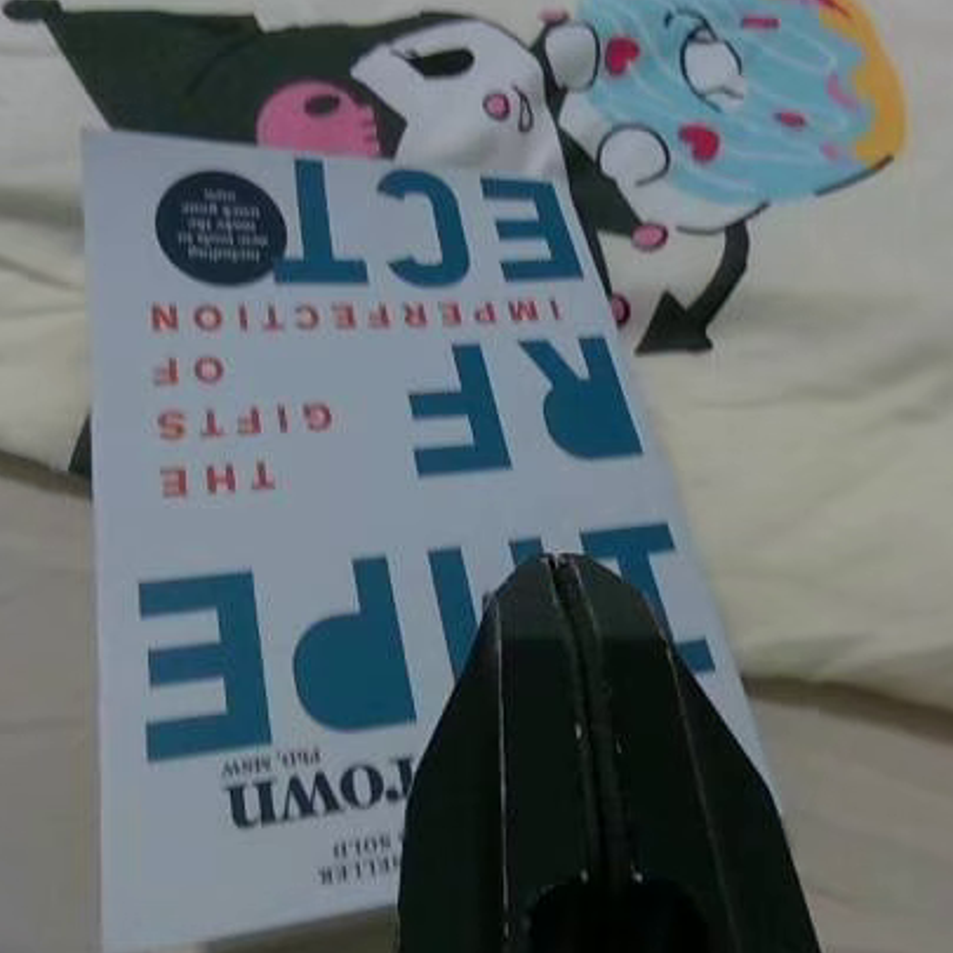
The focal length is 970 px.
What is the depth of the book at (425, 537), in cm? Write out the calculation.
Physical size ≈ 14.1 cm
Endpoints: (97, 545), (688, 531)
Size in the image = √((688 − 97)² + (545 − 531)²) = 591 px
Distance = focal length × physical size ÷ size in the image = 970 × 14.1 ÷ 591 = 23.1 cm
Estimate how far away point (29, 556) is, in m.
0.27
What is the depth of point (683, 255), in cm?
28.6
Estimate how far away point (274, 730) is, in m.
0.20
